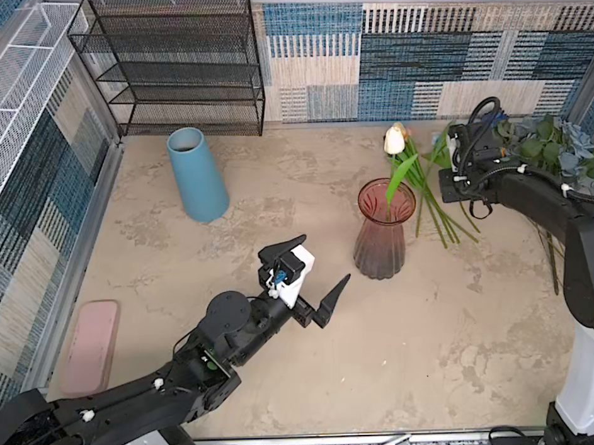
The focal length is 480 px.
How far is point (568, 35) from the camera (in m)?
1.102
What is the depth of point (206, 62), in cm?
112.4
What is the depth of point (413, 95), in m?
1.232
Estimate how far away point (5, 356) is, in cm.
82.5
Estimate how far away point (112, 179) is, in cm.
114.6
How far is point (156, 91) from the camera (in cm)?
118.0
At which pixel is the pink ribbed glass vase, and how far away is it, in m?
(381, 255), 1.022 m
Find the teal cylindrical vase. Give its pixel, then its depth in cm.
(201, 189), 97.4 cm
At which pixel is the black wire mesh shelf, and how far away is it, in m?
(164, 62), 1.124 m
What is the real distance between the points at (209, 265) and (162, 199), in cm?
20.7
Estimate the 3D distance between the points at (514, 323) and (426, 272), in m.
0.186
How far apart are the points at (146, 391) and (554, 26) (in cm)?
106.9
